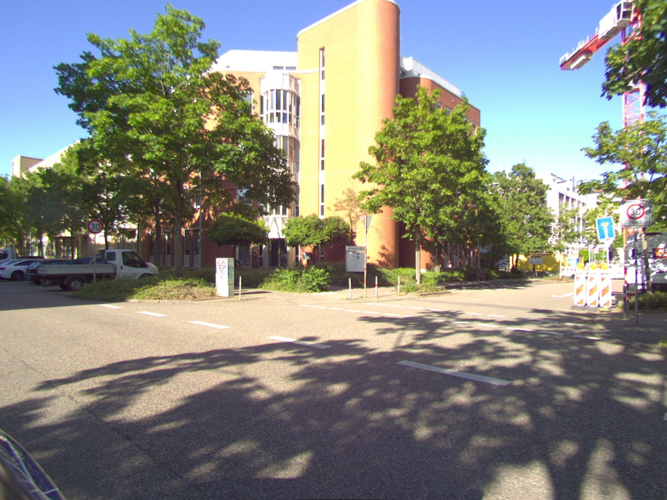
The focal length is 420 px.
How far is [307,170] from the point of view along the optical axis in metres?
33.3

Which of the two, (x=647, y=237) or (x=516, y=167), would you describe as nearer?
(x=647, y=237)

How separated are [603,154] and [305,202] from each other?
72.1ft

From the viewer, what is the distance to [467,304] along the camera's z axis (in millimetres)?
14597

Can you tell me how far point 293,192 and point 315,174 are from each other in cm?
1530

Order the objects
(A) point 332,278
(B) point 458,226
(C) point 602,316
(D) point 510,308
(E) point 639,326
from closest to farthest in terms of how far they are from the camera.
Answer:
(E) point 639,326
(C) point 602,316
(D) point 510,308
(A) point 332,278
(B) point 458,226

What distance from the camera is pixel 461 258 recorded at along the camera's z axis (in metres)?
34.5

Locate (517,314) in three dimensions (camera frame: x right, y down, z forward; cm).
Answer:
(519, 177, 1162)

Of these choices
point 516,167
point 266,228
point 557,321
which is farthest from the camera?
point 516,167

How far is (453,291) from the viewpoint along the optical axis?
2131 centimetres

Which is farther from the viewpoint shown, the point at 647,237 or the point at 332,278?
the point at 332,278

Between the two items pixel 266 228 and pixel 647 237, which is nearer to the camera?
pixel 647 237

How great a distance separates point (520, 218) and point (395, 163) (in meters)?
25.5

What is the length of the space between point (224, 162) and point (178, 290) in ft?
16.5

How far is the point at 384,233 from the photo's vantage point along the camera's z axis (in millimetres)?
29521

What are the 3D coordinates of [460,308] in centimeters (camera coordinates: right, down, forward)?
(407, 180, 1317)

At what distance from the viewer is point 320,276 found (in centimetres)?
1930

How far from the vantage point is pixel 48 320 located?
9.81m

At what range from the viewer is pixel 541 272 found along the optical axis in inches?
1730

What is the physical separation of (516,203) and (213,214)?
85.9 feet

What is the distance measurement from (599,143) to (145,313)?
15091mm

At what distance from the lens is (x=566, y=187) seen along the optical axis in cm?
7154

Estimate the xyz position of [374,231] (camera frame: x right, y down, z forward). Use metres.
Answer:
(2.90, -1.25, 29.44)
